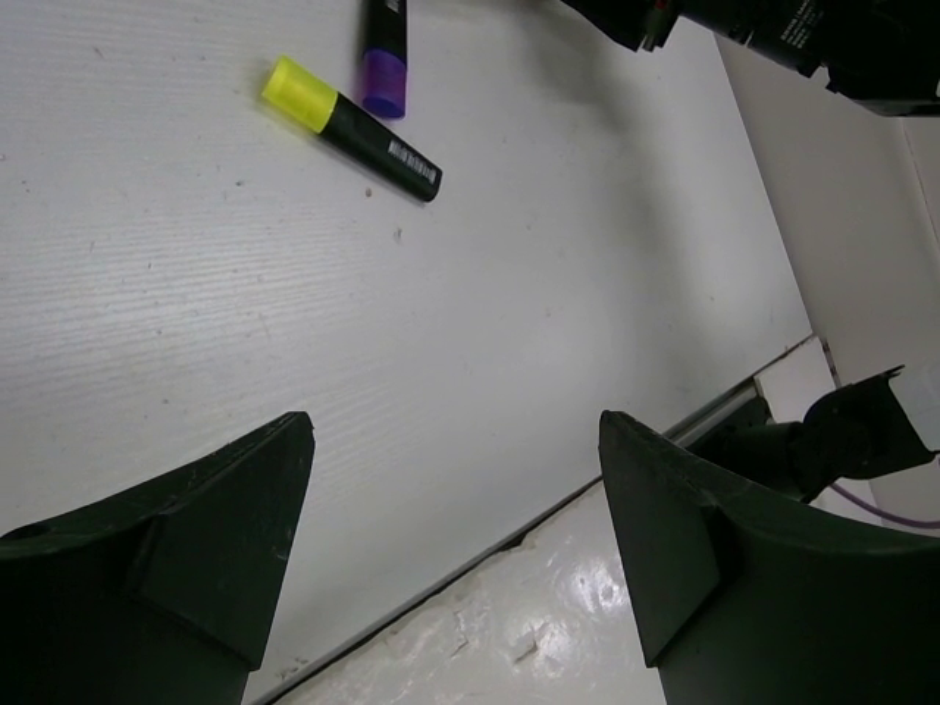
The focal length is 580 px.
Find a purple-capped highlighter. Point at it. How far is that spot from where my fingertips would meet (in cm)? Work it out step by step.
Where the fingertips would meet: pixel (451, 423), depth ~ 14.9 cm
Purple-capped highlighter: pixel (387, 30), depth ~ 32.6 cm
Forward = object depth - fingertip depth = 32.6 - 14.9 = 17.7 cm
Right of the fingertips ~ -4.4 cm
Down from the fingertips ~ -20.5 cm
Distance = sqrt(forward**2 + right**2 + down**2) = sqrt(17.7**2 + (-4.4)**2 + (-20.5)**2) = 27.4 cm
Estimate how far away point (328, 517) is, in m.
0.263
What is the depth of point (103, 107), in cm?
23.6
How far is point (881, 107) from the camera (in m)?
0.378
